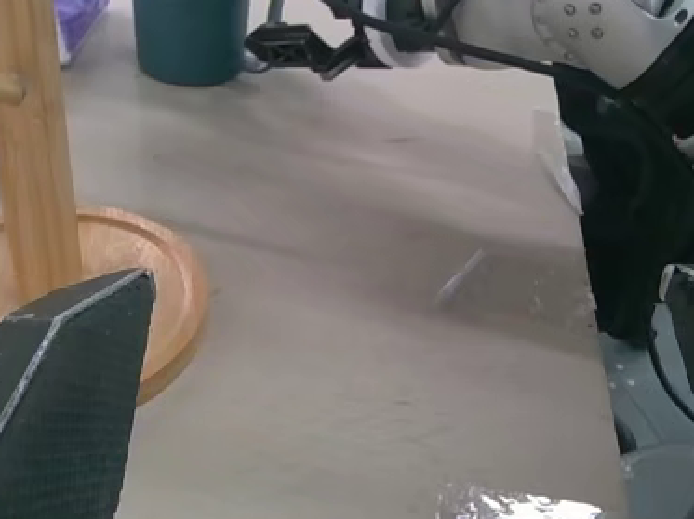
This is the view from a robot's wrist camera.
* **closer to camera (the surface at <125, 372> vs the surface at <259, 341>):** The surface at <125, 372>.
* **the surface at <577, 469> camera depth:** 28.5 centimetres.
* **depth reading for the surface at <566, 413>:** 30.7 centimetres.
